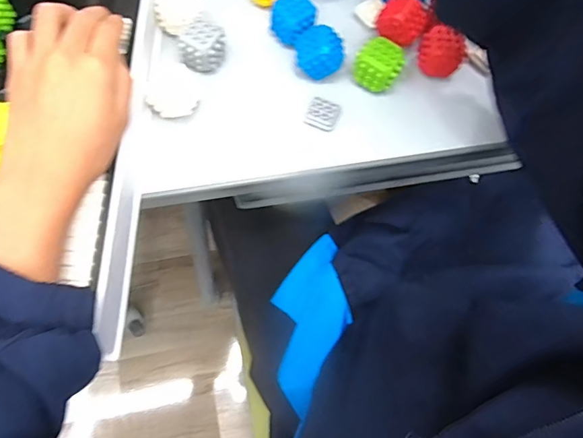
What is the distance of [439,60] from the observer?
0.383 metres

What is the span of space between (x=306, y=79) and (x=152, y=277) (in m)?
0.671

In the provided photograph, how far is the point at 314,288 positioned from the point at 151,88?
0.878ft

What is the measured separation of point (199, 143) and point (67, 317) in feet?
0.632

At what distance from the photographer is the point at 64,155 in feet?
0.830

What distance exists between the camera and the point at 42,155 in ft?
0.801

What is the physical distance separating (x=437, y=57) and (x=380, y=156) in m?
0.097

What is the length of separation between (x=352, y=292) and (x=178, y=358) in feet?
1.797

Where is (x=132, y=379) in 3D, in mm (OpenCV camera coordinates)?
(-323, 322, 839)

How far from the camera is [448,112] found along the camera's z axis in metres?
0.399

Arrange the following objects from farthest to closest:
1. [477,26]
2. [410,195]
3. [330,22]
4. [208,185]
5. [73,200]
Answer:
[410,195]
[330,22]
[208,185]
[477,26]
[73,200]

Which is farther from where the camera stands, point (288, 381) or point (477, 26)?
point (288, 381)

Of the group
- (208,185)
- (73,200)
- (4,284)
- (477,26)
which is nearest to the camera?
(4,284)

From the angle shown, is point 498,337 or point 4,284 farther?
point 498,337

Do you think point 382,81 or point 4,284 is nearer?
point 4,284

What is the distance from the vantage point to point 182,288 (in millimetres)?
936

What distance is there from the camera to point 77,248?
0.276m

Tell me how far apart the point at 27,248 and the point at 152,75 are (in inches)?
7.90

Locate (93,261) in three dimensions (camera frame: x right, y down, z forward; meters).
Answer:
(-0.132, 0.028, 0.274)

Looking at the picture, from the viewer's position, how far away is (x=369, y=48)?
1.223 ft

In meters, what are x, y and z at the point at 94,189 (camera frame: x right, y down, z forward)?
(-0.139, -0.021, 0.290)

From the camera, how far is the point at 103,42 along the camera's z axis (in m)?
0.285

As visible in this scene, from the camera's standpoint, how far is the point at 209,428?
83.2 centimetres
